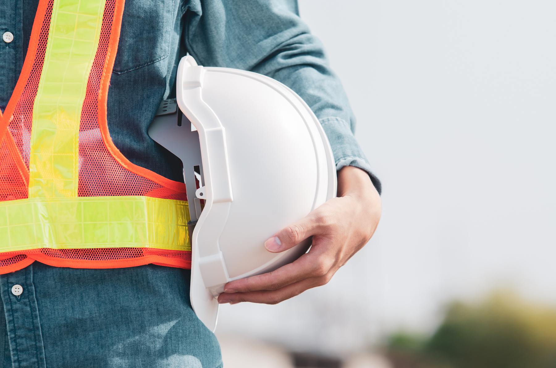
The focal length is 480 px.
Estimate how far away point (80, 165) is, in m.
0.43
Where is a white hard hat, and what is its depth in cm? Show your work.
Location: (242, 171)
Edges: (215, 327), (242, 71)
Size in pixels = √((242 - 215)² + (327 - 71)²) = 257 px
Real size ≈ 26.0 cm
Depth = focal length × real size / size in pixels = 480 × 26.0 / 257 = 48.6 cm
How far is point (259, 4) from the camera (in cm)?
59.9
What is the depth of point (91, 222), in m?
0.43
